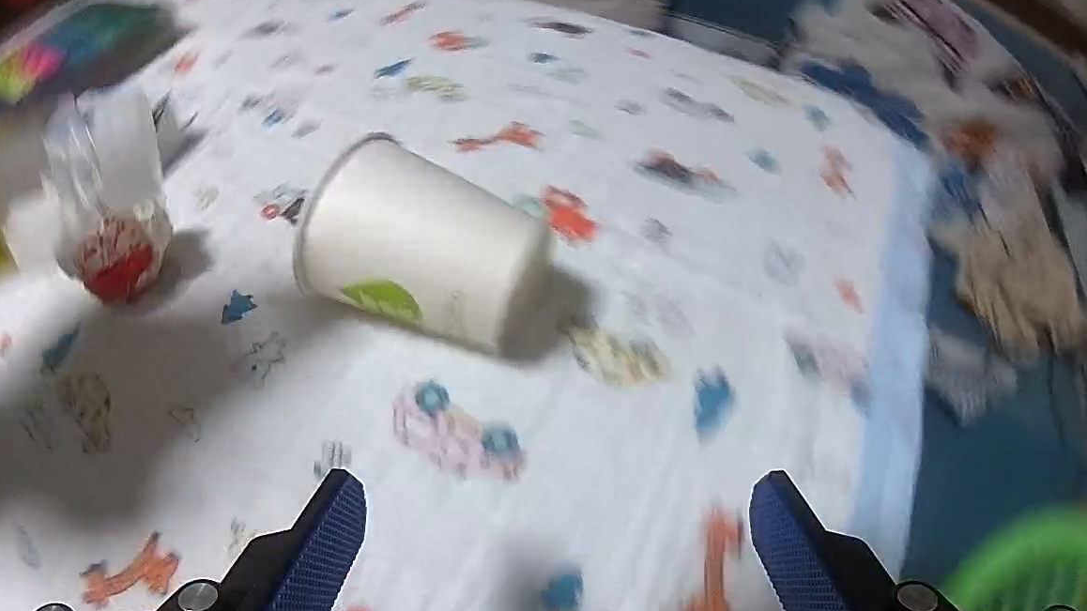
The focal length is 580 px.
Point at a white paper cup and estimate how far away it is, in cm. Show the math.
Location: (417, 250)
Edge pixels: (384, 314), (461, 177)
Size in pixels = sqrt((461 - 384)**2 + (314 - 177)**2) = 157 px
Actual size ~ 5.8 cm
Depth = focal length * actual size / size in pixels = 580 * 5.8 / 157 = 21.4 cm
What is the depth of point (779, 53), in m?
0.968
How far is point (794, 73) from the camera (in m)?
0.919
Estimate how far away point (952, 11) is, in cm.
75.8
